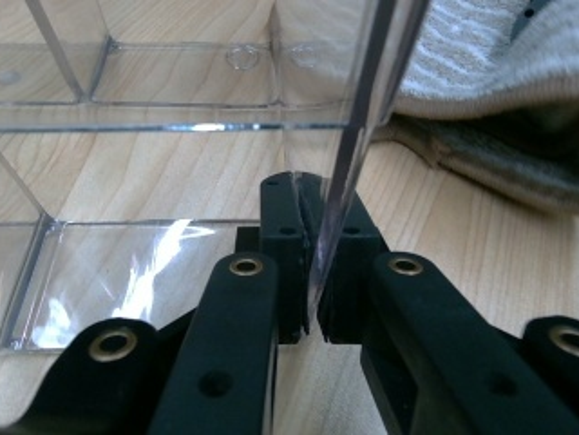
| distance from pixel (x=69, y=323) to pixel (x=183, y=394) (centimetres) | 8.1 |
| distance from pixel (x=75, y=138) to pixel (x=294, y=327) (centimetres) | 12.1 |
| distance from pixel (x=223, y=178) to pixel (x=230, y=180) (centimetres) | 0.3 |
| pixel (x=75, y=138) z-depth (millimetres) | 151 |
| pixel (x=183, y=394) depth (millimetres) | 48 |
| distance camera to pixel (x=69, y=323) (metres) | 0.111 |
